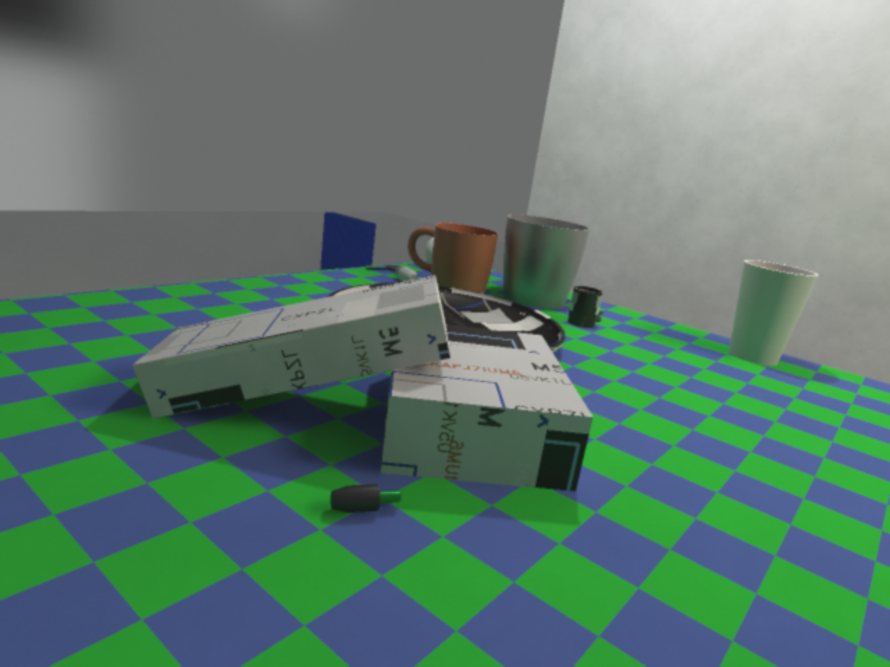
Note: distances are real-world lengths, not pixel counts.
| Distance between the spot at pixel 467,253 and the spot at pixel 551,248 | 9 centimeters |
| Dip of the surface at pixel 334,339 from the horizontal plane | 90° |
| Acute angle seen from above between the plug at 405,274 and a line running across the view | 60° |
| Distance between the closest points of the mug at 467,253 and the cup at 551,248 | 1 centimeter |
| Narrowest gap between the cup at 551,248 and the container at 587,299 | 3 centimeters |
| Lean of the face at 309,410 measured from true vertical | 90° |
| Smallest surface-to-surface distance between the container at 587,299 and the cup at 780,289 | 13 centimeters |
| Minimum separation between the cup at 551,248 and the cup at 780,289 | 16 centimeters |
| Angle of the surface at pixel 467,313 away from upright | 89° |
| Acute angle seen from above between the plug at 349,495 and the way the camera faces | 70° |
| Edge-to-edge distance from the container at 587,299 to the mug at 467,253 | 10 centimeters |
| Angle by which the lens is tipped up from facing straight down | 73° |
